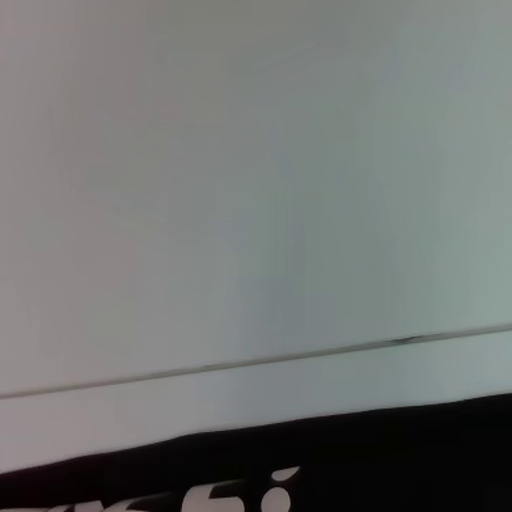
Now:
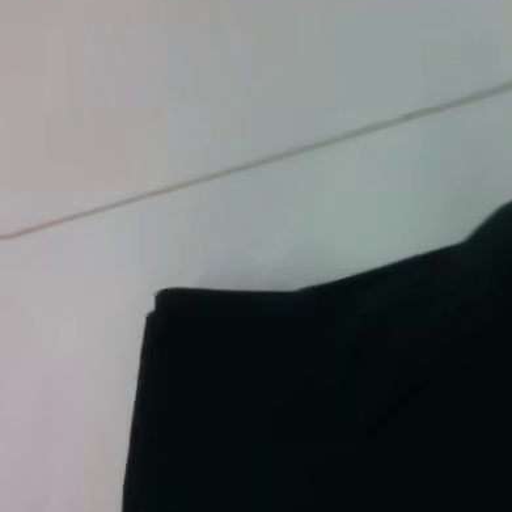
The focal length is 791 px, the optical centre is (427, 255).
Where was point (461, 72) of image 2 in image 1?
[259, 337]
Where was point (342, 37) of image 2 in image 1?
[162, 280]
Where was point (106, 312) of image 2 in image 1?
out of view
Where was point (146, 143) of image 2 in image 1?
out of view
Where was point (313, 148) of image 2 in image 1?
[123, 384]
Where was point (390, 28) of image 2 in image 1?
[205, 281]
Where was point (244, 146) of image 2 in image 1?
[58, 370]
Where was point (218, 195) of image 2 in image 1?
[27, 416]
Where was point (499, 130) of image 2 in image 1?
[283, 397]
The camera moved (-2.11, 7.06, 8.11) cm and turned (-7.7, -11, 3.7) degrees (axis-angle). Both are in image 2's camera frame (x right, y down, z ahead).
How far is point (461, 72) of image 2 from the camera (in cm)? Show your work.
Match in image 1: (259, 337)
Lens distortion: small
Without the rotation = (259, 337) rotated by (7.7, 11, -3.7) degrees = (416, 235)
Parallax in y = 235 - 72 = 163 px
Pixels from centre = 235 - 255 = -20 px
Depth = (focal length * move down - pixels from centre * move ahead) / parallax = (791 * 7.06 - (-20) * 8.11) / 163 = (5584.46 - (-162.2)) / 163 = 5746.66 / 163 = 35.3 cm
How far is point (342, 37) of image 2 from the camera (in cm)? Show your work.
Match in image 1: (162, 280)
Lens distortion: small
Without the rotation = (162, 280) rotated by (7.7, 11, -3.7) degrees = (321, 186)
Parallax in y = 186 - 37 = 149 px
Pixels from centre = 186 - 255 = -69 px
Depth = (focal length * move down - pixels from centre * move ahead) / parallax = (791 * 7.06 - (-69) * 8.11) / 149 = (5584.46 - (-559.59)) / 149 = 6144.05 / 149 = 41.2 cm
